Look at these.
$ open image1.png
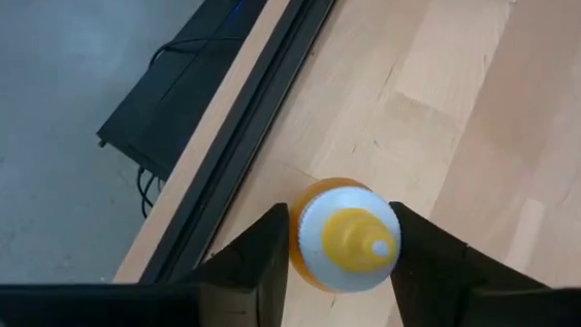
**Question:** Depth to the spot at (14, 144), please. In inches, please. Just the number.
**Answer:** 40.2

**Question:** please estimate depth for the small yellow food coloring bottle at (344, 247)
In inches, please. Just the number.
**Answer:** 3.2

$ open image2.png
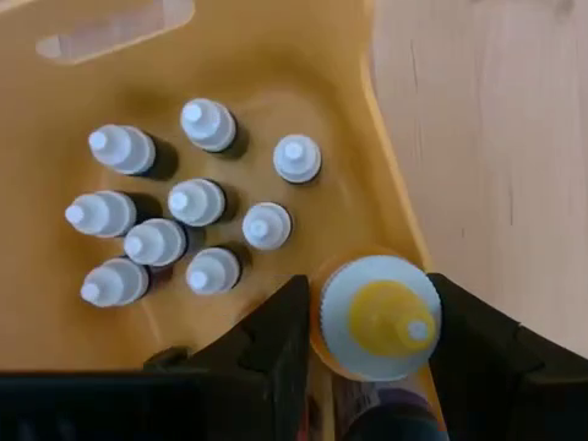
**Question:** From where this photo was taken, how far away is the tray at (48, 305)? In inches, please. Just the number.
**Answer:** 5.8

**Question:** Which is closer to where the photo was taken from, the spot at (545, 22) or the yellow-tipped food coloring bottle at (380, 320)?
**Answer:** yellow-tipped food coloring bottle at (380, 320)

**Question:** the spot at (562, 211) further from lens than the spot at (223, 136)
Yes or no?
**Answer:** yes

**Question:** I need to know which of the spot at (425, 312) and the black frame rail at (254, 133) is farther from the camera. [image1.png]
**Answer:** black frame rail at (254, 133)

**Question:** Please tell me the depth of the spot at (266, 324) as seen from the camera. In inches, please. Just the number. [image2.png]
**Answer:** 2.9

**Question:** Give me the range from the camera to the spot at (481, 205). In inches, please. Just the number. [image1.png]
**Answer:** 7.2

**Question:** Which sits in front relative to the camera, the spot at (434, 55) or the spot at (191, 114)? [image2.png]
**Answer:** spot at (191, 114)

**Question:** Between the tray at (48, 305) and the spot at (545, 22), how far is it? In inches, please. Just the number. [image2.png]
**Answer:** 9.5

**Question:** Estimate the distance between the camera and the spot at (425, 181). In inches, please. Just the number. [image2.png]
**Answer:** 7.2

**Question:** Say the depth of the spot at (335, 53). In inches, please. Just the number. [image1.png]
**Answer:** 7.7

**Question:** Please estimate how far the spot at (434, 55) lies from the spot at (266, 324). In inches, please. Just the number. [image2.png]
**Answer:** 6.4

